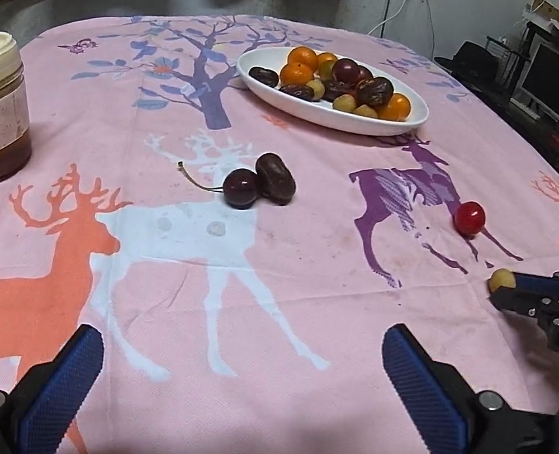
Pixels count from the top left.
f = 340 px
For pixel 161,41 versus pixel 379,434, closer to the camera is pixel 379,434.
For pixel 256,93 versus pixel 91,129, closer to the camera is pixel 91,129.
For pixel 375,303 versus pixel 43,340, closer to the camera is pixel 43,340.
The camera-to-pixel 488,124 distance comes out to 505 mm.
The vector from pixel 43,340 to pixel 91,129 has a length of 218 mm.
